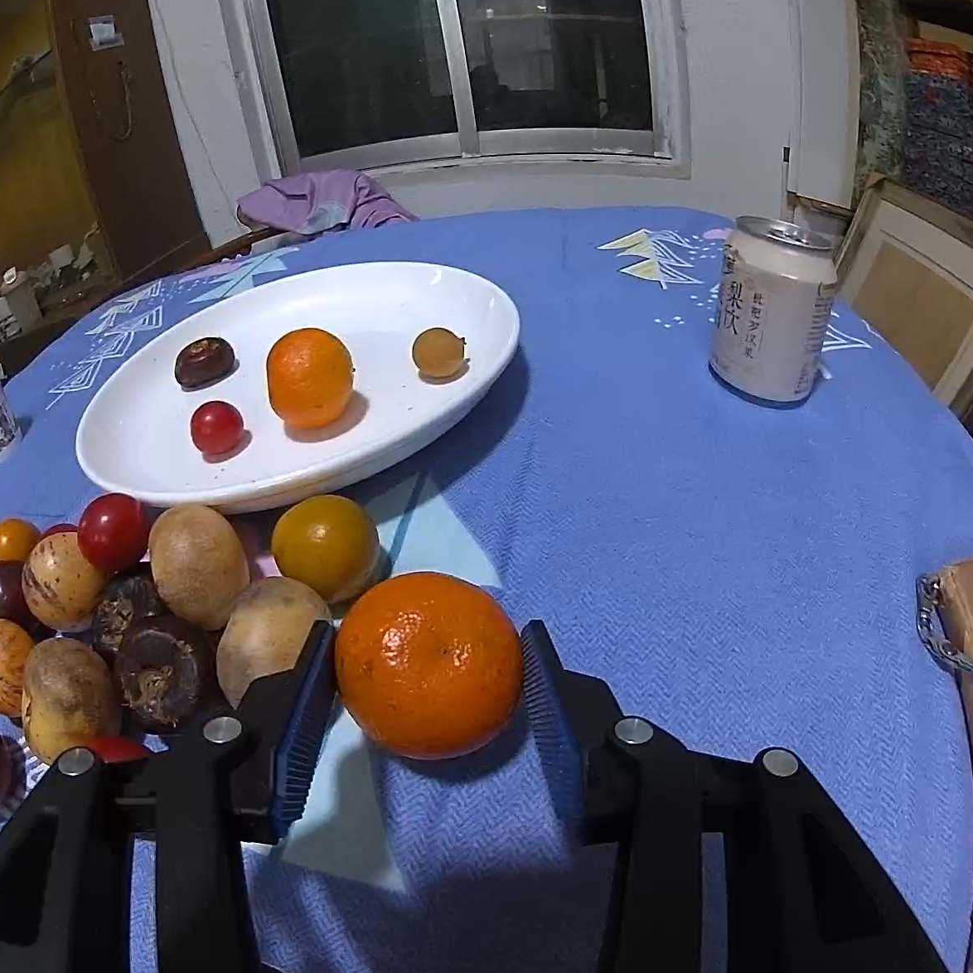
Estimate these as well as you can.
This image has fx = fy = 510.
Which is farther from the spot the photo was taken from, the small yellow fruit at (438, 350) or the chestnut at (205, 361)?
the chestnut
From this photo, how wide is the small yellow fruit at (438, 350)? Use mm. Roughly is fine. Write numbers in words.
twenty-seven millimetres
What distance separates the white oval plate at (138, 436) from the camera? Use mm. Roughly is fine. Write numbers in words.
two hundred sixty-three millimetres
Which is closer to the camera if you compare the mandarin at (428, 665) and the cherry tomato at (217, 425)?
the mandarin
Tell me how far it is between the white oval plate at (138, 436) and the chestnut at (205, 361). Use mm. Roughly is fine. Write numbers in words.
sixty-five millimetres
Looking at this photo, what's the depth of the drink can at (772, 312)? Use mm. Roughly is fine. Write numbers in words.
one hundred ninety millimetres
